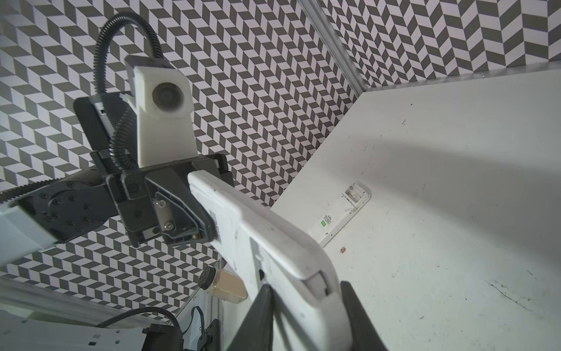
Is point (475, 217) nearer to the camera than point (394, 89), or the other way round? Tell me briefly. Of point (394, 89) and point (475, 217), nearest the camera position is point (475, 217).
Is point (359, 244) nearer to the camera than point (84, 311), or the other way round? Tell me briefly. Of point (84, 311) and point (359, 244), nearest the camera position is point (359, 244).
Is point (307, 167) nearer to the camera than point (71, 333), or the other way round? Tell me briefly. Of point (71, 333) and point (307, 167), nearest the camera position is point (71, 333).
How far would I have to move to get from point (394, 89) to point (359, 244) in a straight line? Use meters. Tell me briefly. The estimated distance from point (359, 244) to point (394, 89) is 0.398 metres.
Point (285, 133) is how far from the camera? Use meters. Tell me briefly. The depth of point (285, 133) is 0.639 metres.
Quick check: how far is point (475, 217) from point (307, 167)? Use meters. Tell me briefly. The 3D distance between point (475, 217) and point (307, 167) comes to 0.411 metres.
